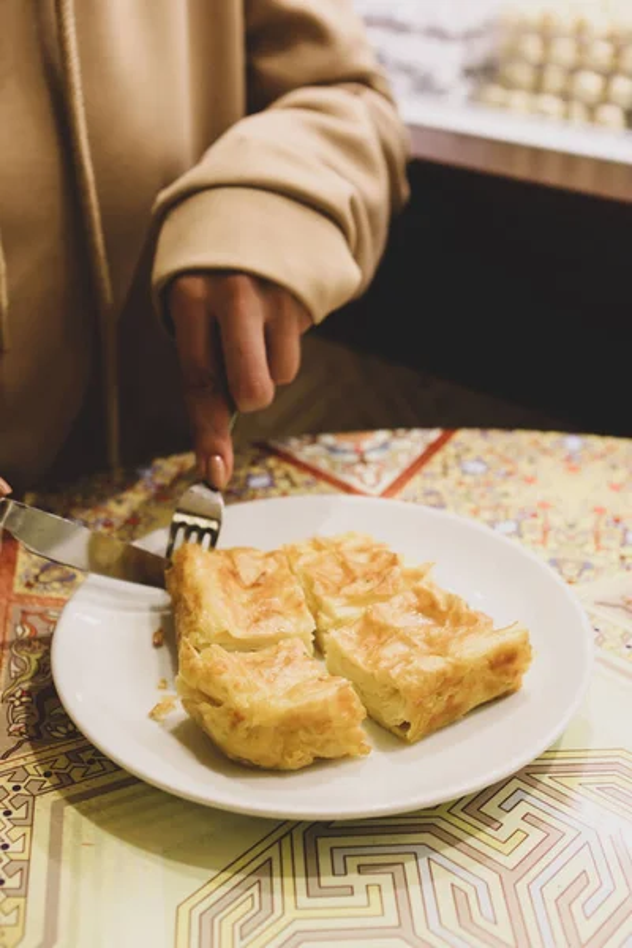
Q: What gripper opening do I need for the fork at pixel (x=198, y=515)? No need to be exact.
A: roughly 2 cm
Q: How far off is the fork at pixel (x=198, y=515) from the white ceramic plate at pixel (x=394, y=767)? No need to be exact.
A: roughly 17 cm
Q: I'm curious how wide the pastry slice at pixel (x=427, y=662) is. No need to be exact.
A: roughly 8 cm
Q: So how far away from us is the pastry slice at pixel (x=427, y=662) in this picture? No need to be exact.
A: roughly 59 cm
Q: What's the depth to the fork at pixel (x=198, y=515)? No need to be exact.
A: roughly 69 cm
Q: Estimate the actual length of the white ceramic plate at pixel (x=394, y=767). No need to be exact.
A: roughly 21 cm
